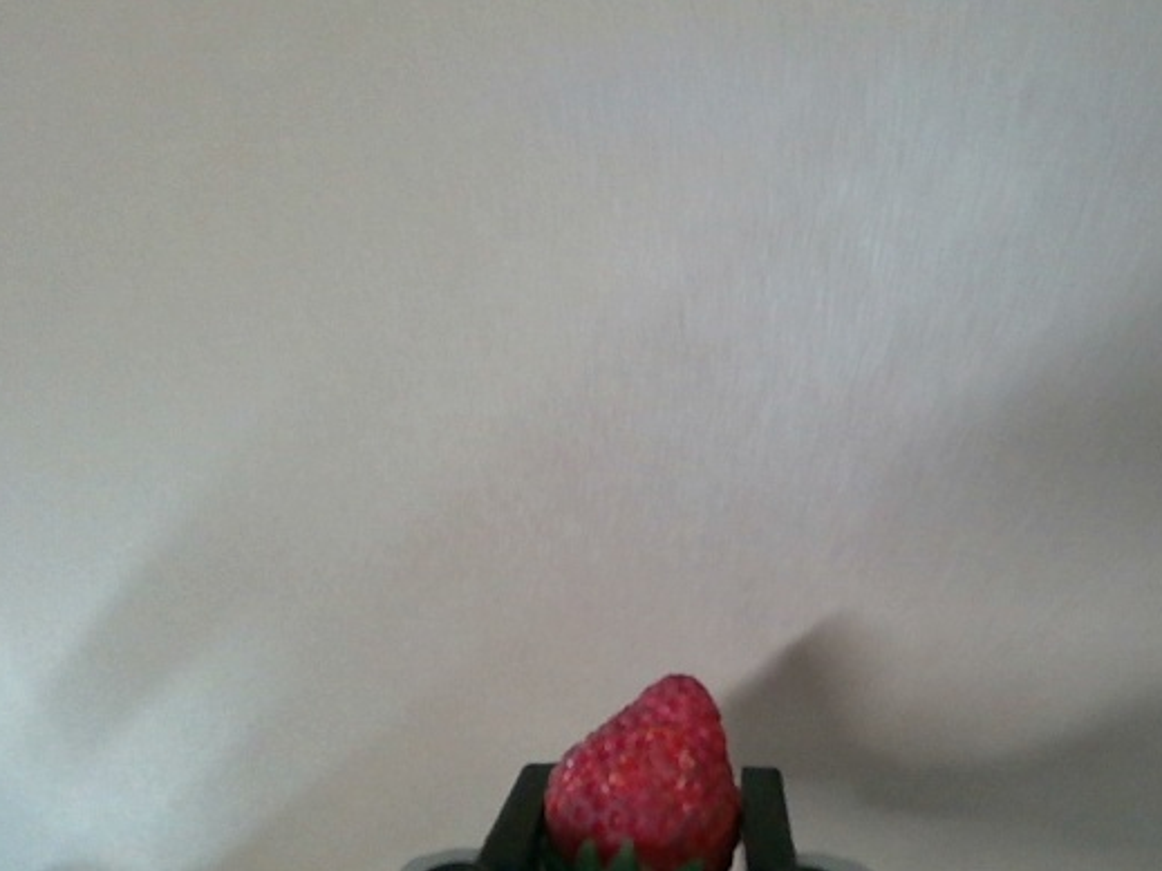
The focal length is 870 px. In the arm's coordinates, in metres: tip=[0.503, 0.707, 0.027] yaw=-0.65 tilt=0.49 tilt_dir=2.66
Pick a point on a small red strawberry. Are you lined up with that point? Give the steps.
Small red strawberry: pixel (643, 795)
Going straight down, the gripper lands at: (653, 818)
Gap right in the picture ≈ 0.013 m
Gap up in the picture ≈ 0.020 m
Picture right, in the arm's axes = (cos(yaw), sin(yaw)) = (cos(-0.65), sin(-0.65)) = (0.796, -0.605)
Picture up, in the arm's axes = (-sin(yaw), cos(yaw)) = (0.605, 0.796)
Move = gap right × picture right + gap up × picture up = 0.013 × (0.796, -0.605) + 0.020 × (0.605, 0.796) = (0.022, 0.008) m
Target = tip + move = (0.503, 0.707) + (0.022, 0.008) = (0.525, 0.715) m
Distance to move = √(0.022² + 0.008²) = 0.023 m
Lined up (within 0.02 m)? 0.023 ≥ 0.02, so no
